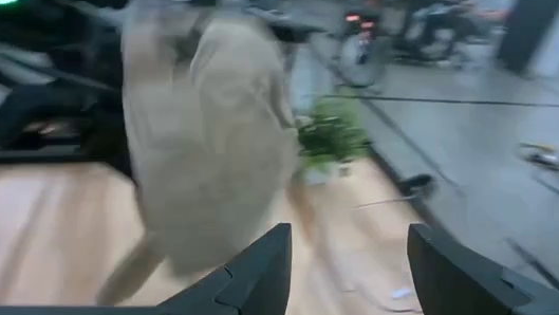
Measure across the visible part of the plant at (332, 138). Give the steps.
Physical span ≈ 11.8 cm
Edges: (321, 98), (338, 161)
Span in the image = √((338 - 321)² + (161 - 98)²) = 65 px
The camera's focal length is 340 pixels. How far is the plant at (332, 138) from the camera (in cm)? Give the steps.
Distance = focal length · physical span / span in the image = 340 · 11.8 / 65 = 61.7 cm
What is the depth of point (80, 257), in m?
0.425
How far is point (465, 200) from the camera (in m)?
2.314
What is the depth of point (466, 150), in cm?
295.4
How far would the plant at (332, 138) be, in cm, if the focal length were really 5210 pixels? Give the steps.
Distance = focal length · physical span / span in the image = 5210 · 11.8 / 65 = 945.8 cm
